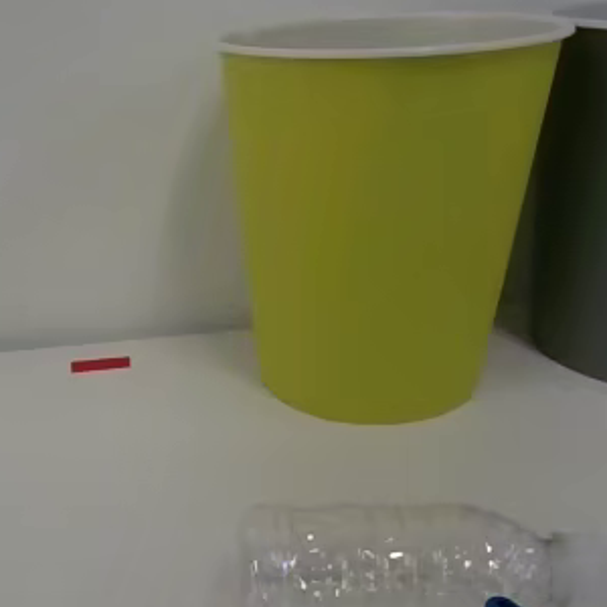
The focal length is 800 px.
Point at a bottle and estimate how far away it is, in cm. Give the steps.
Pixel: (440, 575)
Edges: (243, 579), (574, 575)
Size in the image = √((574 - 243)² + (579 - 575)²) = 331 px
Real size ≈ 14.4 cm
Depth = focal length · real size / size in the image = 800 · 14.4 / 331 = 34.8 cm
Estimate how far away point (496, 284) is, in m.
0.49
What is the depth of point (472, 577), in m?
0.34
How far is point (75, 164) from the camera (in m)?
0.59
